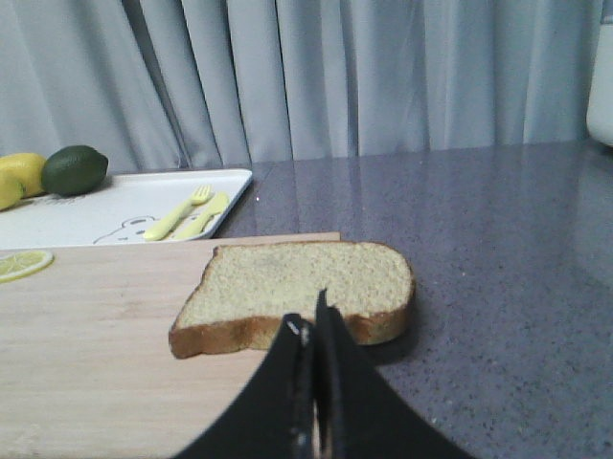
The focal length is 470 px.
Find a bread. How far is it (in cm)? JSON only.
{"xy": [252, 284], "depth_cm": 30.6}
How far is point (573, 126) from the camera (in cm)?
71.1
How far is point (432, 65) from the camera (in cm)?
69.7
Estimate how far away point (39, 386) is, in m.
0.26
